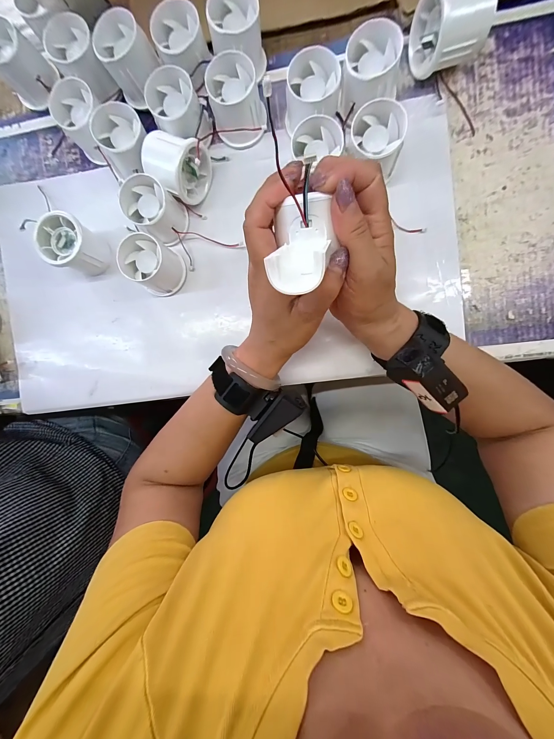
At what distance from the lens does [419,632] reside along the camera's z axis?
0.502ft

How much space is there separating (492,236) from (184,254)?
346mm

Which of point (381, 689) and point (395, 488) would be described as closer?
point (381, 689)

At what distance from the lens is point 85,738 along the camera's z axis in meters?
0.124

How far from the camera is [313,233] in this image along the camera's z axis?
0.186 metres

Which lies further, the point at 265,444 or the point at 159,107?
the point at 265,444

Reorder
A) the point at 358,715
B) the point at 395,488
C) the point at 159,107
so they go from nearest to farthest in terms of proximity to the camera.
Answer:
the point at 358,715, the point at 395,488, the point at 159,107

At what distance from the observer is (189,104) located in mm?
273

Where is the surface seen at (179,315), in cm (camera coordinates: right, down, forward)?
(-12.3, -6.8, 32.9)

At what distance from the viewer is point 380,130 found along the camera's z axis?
0.255m

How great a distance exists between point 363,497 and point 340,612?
9.1 centimetres

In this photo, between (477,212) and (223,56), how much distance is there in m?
0.305

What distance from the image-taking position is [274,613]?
16.2cm

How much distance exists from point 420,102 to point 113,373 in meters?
0.470

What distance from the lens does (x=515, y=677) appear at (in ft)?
0.424

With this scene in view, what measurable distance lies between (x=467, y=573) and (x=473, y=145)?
399mm

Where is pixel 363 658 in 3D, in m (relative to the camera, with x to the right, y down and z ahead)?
(0.048, 0.158, 0.144)

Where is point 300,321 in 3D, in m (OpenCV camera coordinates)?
(0.019, -0.039, 0.213)

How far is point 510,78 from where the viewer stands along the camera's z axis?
0.894 feet

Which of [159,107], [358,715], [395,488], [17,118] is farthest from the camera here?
[17,118]

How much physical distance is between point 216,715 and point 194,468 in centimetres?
16.6

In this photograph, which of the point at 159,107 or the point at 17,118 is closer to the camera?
the point at 159,107

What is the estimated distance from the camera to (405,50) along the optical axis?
27.6 centimetres
